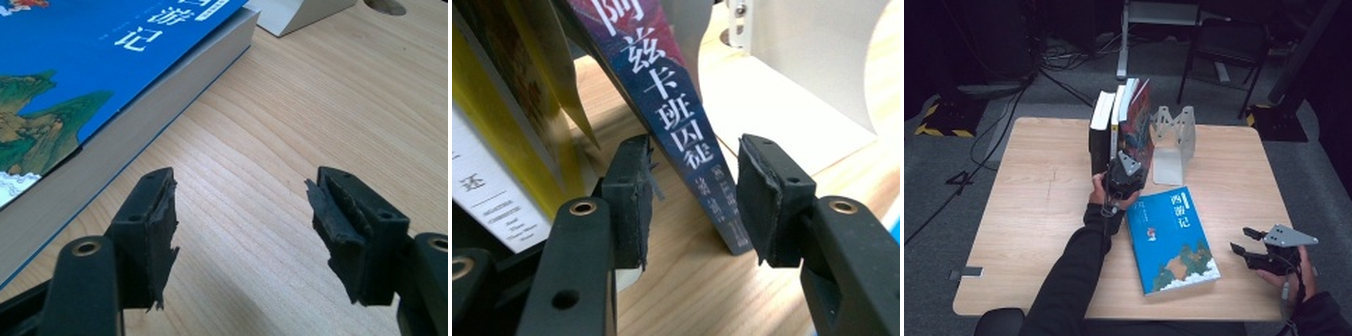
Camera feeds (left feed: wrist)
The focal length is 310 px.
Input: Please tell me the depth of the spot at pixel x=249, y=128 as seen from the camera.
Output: Maybe 7.7 inches.
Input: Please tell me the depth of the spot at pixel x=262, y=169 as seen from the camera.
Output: Maybe 6.9 inches.
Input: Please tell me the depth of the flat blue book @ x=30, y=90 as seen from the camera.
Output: Maybe 5.7 inches.
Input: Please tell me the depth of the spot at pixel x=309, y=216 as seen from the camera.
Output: Maybe 6.4 inches.
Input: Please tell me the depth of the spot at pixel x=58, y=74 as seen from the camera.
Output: Maybe 6.0 inches.
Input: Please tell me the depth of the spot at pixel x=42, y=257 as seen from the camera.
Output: Maybe 5.1 inches.
